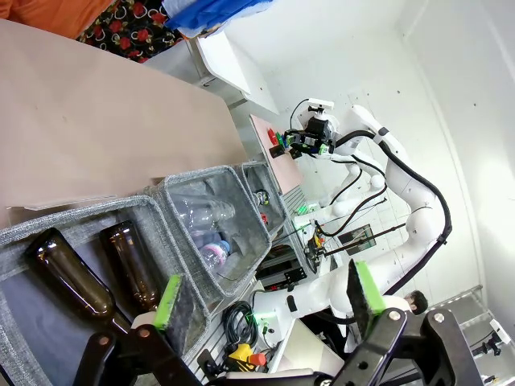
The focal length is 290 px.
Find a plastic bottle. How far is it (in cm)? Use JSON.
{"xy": [213, 252], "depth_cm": 55.8}
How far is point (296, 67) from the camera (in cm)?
330.4
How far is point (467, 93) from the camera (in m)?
2.151
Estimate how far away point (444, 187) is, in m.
2.904
